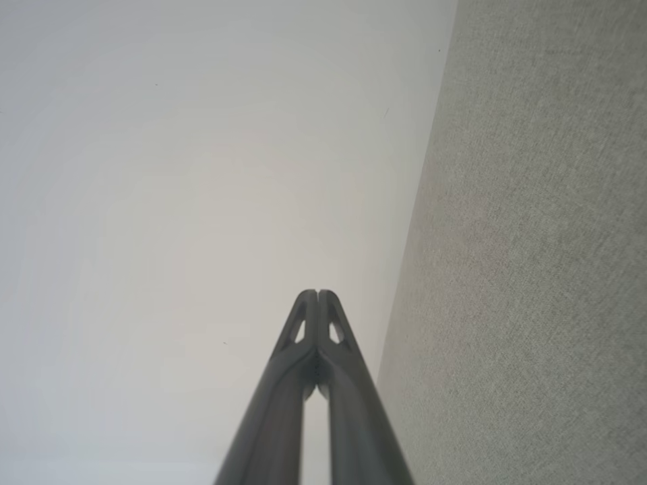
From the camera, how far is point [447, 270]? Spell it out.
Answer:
Twenty-nine centimetres
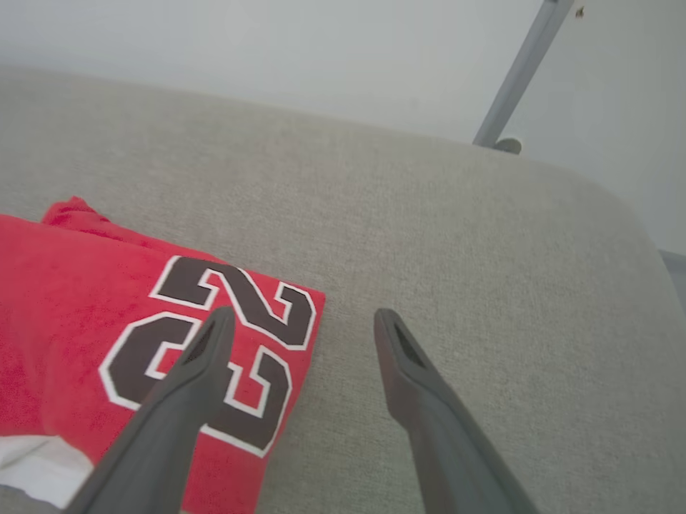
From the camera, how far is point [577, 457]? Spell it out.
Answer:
Twenty-one centimetres
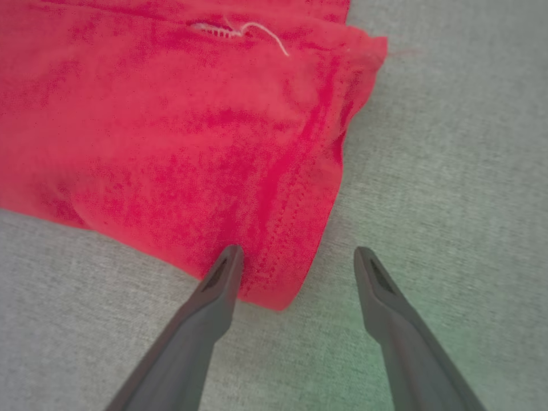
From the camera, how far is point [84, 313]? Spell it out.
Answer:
Twelve centimetres
